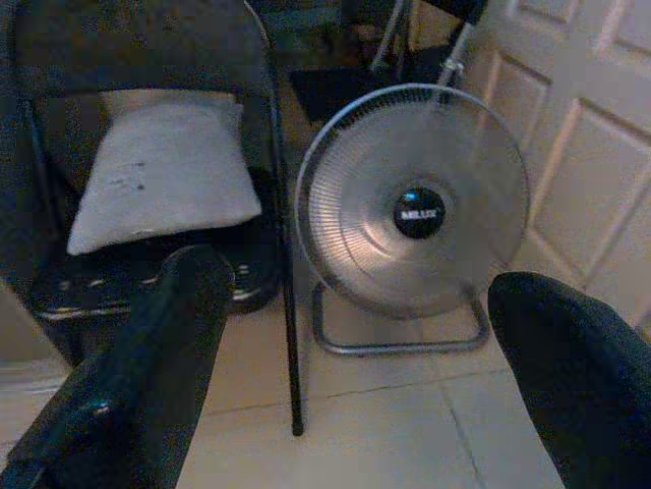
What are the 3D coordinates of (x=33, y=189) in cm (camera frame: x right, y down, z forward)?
(-50.1, -9.1, 70.2)

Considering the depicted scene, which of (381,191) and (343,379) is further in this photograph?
(343,379)

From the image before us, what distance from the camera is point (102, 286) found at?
1.970 feet

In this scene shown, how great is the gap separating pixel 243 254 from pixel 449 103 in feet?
1.430

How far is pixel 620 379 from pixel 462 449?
2.660 ft

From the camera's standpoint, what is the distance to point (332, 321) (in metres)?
0.951

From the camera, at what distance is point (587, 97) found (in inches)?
30.51

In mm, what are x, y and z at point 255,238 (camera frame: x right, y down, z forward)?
(-115, -8, 661)

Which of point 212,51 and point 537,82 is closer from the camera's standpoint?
point 212,51

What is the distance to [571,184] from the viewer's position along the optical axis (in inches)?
33.06

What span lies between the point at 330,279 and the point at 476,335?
0.377 meters

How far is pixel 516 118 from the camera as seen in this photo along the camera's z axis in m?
0.980

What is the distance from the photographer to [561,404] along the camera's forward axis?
7.7 cm

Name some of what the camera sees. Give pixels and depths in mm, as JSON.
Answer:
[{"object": "pillow", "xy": [163, 169], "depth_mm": 634}, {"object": "fan", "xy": [411, 198], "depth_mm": 724}]

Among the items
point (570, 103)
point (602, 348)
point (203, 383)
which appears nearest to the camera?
point (602, 348)

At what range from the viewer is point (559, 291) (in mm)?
81

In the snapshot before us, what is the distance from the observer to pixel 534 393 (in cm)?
8.6

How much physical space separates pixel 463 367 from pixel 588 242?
13.81 inches
